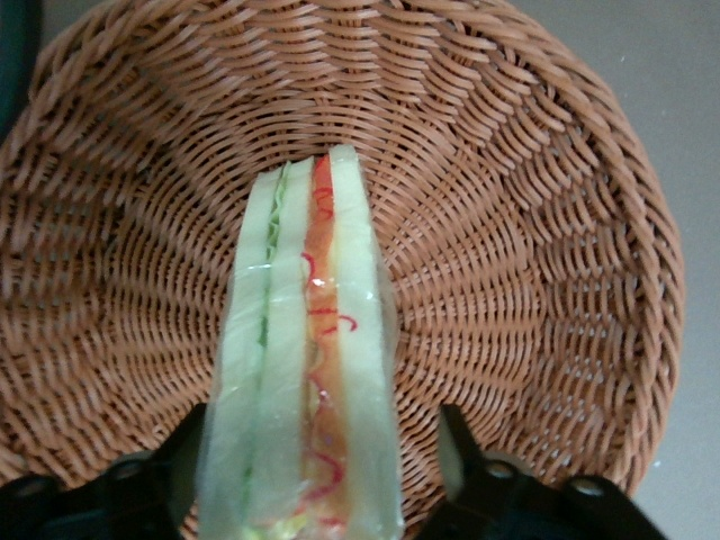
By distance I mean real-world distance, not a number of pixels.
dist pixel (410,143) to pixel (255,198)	7.3 cm
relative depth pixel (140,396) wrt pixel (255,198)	4.0 cm
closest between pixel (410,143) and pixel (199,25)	Pixel (199,25)
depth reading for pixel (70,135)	17.1 cm
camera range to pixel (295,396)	12.1 cm
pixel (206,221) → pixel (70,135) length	6.1 cm
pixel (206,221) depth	20.5 cm
